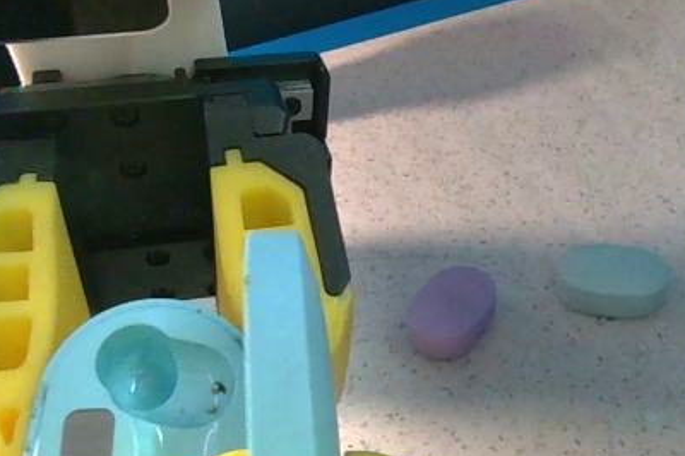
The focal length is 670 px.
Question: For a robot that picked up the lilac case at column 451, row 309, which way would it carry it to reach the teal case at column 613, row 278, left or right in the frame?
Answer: right

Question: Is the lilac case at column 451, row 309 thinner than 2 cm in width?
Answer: nope

